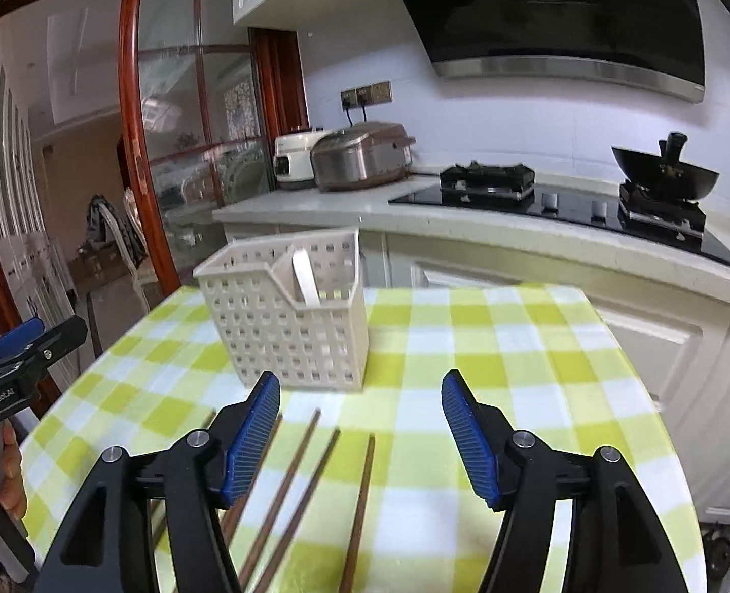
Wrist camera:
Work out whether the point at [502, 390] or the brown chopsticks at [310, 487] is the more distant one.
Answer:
The point at [502, 390] is further away.
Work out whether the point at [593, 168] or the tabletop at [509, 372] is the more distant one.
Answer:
The point at [593, 168] is further away.
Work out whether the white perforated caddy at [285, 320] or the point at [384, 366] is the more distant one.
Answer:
The point at [384, 366] is further away.
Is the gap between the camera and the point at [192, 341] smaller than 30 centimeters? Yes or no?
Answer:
No.
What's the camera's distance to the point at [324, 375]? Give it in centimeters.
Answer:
Maybe 30.5 centimeters.
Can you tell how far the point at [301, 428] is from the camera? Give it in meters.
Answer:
Somewhere near 0.276 meters.
